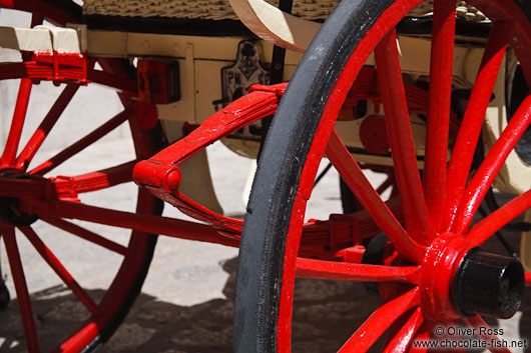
For the wheel spoke at (x=401, y=139), the width is 0.03 metres.
Along the camera's viewing axis, the black axle nut is 1.80 metres out.
In the real world, the longest dimension of the wheel spoke at (x=401, y=139) is about 0.33 metres.
Edge to edge, the black axle nut spans 0.10 metres.
The distance from the camera to the wheel hub at (x=469, y=281) is 1.82 metres.
